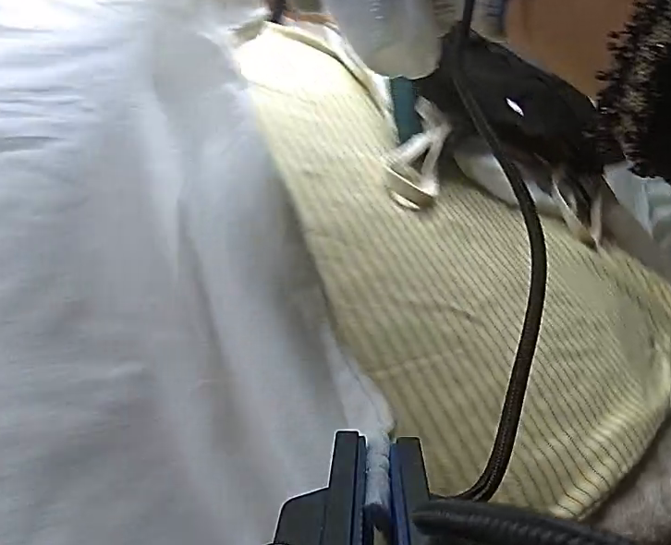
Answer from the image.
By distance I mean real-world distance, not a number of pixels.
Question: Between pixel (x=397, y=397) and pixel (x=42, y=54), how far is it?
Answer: That's roughly 28.0 centimetres.

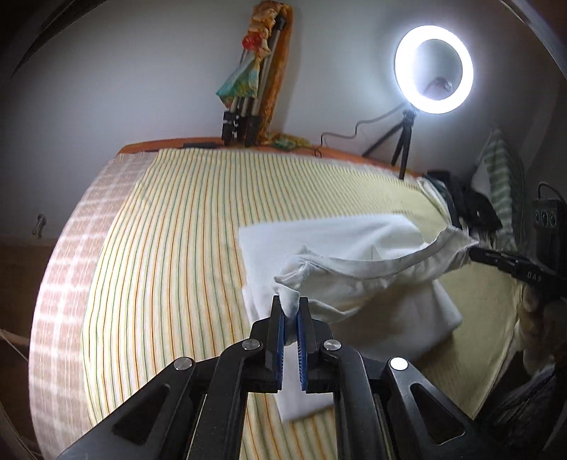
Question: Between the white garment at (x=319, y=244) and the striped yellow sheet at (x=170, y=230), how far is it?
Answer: That's roughly 17.8 centimetres.

